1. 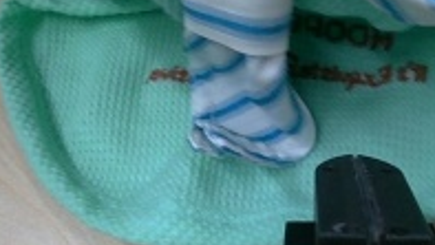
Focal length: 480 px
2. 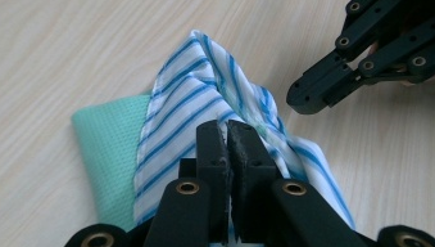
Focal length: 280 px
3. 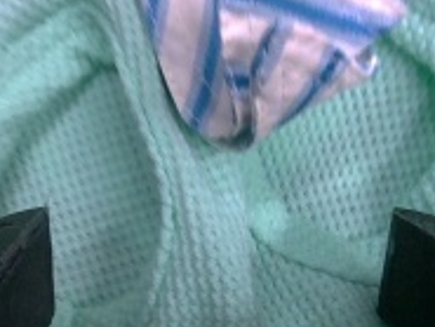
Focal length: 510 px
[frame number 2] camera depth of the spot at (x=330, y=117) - 23 centimeters
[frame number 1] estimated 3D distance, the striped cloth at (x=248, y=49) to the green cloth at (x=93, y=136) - 7 centimeters
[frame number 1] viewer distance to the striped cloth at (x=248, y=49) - 12 centimeters
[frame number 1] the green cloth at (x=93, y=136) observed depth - 17 centimeters
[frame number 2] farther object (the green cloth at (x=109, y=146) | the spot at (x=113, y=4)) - The spot at (x=113, y=4)
